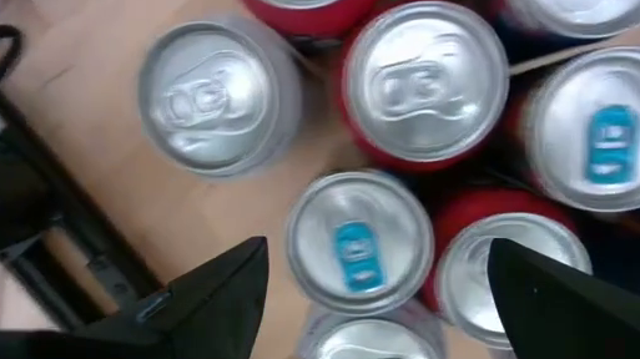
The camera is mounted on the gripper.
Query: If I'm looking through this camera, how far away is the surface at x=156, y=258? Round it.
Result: about 0.30 m
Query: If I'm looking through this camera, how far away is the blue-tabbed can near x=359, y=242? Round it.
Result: about 0.14 m
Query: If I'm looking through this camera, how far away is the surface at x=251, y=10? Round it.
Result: about 0.16 m
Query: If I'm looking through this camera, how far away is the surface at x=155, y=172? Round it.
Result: about 0.29 m
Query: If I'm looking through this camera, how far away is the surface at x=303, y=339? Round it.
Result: about 0.17 m
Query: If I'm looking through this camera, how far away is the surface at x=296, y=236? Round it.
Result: about 0.15 m
